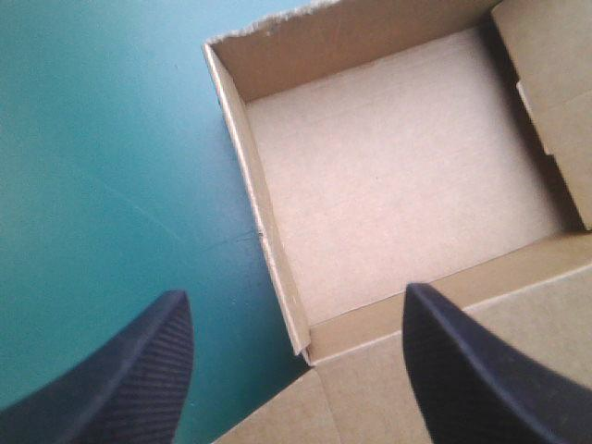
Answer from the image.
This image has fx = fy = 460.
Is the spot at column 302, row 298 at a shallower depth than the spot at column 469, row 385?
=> No
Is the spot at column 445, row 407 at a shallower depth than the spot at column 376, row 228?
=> Yes
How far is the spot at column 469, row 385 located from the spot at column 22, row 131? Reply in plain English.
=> Around 37.3 centimeters, point to point.
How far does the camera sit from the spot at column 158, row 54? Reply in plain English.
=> The spot at column 158, row 54 sits about 36.7 centimeters away.
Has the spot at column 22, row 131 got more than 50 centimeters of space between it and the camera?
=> No
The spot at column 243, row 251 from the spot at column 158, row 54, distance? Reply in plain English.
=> Roughly 17.1 centimeters.
